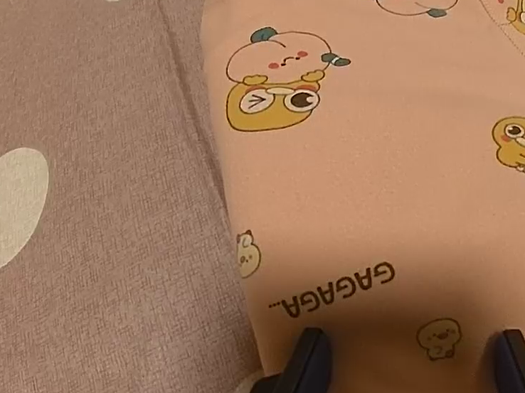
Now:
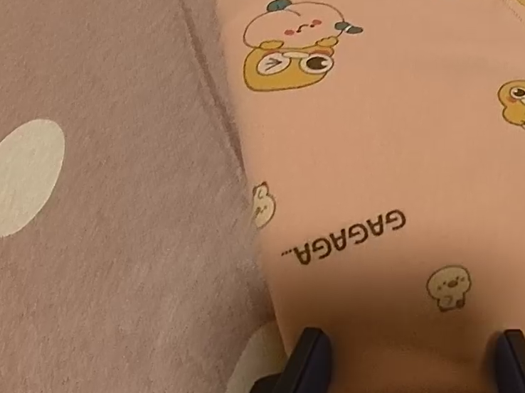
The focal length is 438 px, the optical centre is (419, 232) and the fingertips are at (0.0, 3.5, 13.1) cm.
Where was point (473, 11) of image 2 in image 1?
[466, 38]
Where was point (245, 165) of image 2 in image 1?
[229, 209]
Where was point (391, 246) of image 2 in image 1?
[381, 298]
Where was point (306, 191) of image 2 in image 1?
[293, 239]
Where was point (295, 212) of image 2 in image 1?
[281, 261]
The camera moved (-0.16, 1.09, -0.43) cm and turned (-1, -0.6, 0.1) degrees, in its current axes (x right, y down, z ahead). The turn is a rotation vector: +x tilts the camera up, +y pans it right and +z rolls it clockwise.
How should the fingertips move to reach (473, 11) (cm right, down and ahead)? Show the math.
Same point in image 1: (466, 38)
Lens distortion: too large to triangulate
Depth: about 16.2 cm
Right of the camera: about 2.2 cm
Down from the camera: about -9.0 cm
Offset = (right, down, depth) - fingertips = (2.2, -9.0, 16.2) - (0.0, 3.5, 13.1) = (2.2, -12.5, 3.1) cm
Between the fingers? no
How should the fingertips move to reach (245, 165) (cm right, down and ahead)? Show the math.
Same point in image 1: (229, 209)
Lens distortion: too large to triangulate
Depth: about 12.8 cm
Right of the camera: about -5.4 cm
Down from the camera: about -2.1 cm
Offset = (right, down, depth) - fingertips = (-5.4, -2.1, 12.8) - (0.0, 3.5, 13.1) = (-5.4, -5.6, -0.3) cm
Between the fingers? no
